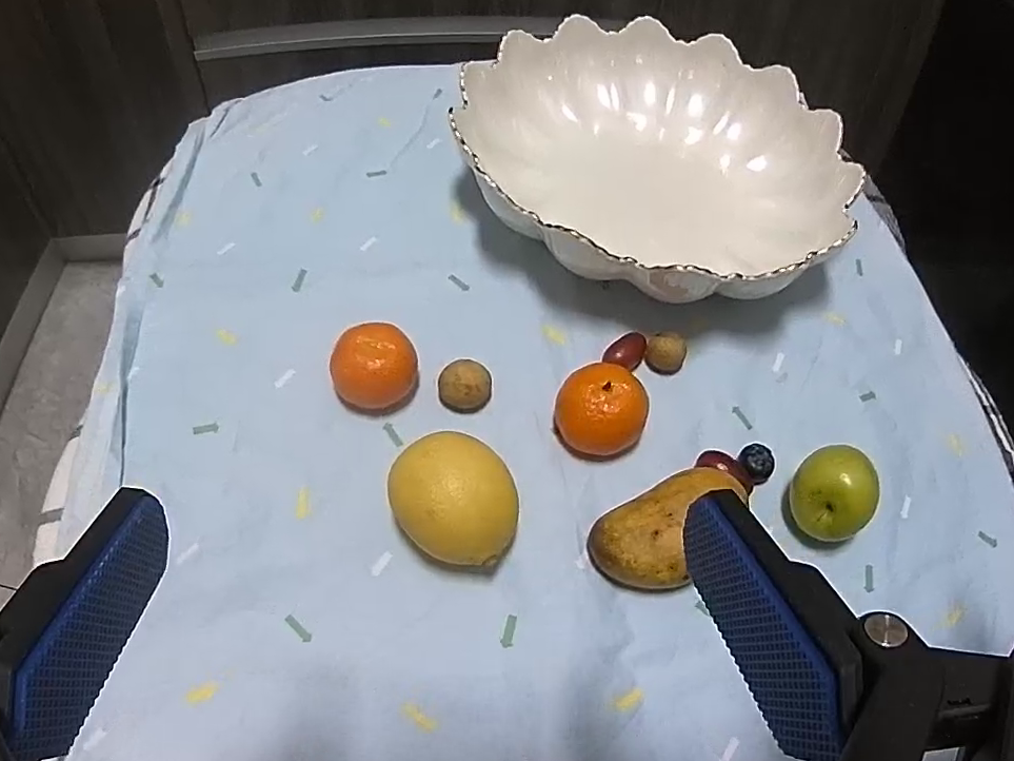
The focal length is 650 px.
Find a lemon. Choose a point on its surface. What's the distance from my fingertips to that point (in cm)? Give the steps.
Where the fingertips would meet: pixel (423, 481), depth ~ 13.1 cm
Lemon: pixel (452, 499), depth ~ 25.7 cm
Forward = object depth - fingertip depth = 25.7 - 13.1 = 12.6 cm
Right of the fingertips ~ 1.2 cm
Down from the fingertips ~ 4.1 cm
Total distance = sqrt(forward**2 + right**2 + down**2) = sqrt(12.6**2 + 1.2**2 + 4.1**2) = 13.3 cm
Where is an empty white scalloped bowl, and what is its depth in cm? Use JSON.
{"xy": [655, 144], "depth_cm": 47.3}
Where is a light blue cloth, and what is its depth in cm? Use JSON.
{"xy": [433, 701], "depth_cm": 24.2}
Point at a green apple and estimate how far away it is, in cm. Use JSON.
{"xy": [834, 492], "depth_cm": 25.2}
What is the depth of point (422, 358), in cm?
35.9
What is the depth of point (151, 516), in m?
0.10
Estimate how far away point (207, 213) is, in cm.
43.7
